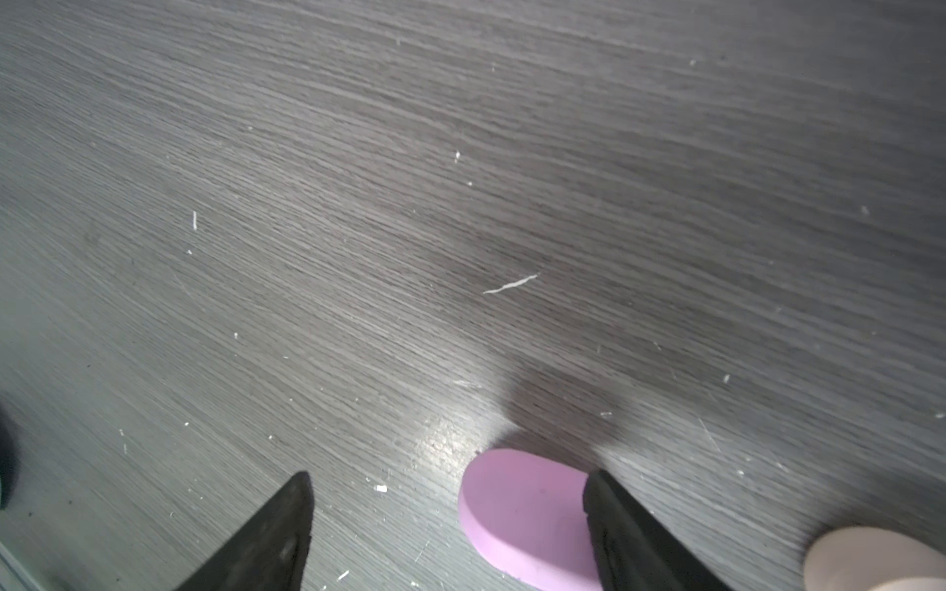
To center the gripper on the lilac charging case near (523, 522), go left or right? right
